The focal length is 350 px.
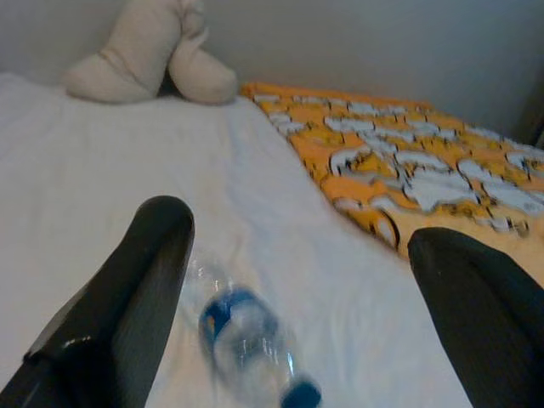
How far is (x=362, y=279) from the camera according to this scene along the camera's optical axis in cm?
43.1

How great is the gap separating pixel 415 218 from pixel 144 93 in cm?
80.8

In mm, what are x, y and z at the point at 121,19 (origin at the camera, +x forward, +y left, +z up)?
(937, 421, 514)

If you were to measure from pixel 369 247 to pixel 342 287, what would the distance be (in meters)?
0.103

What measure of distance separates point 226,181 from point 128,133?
0.299m

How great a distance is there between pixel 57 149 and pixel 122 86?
35.4 cm

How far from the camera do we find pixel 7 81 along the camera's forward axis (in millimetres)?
1001

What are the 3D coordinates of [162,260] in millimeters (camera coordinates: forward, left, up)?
(78, 25, -12)

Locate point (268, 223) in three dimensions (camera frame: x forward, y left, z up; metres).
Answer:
(0.514, 0.011, -0.025)

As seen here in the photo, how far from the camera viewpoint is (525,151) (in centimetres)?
96.1

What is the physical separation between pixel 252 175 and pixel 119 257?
1.904 feet

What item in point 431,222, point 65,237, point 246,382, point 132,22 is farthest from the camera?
point 132,22

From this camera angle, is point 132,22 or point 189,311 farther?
point 132,22

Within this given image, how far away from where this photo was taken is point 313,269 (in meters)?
0.434

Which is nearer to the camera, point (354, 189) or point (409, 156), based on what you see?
point (354, 189)

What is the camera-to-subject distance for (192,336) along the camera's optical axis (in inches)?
12.55

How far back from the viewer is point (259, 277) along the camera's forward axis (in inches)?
16.09

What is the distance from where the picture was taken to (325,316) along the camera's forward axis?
0.370 m

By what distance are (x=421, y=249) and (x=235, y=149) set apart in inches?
26.63

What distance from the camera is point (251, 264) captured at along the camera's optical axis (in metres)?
0.426

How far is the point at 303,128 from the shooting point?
900mm

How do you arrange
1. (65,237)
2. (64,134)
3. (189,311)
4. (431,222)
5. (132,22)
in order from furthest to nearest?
1. (132,22)
2. (64,134)
3. (431,222)
4. (65,237)
5. (189,311)
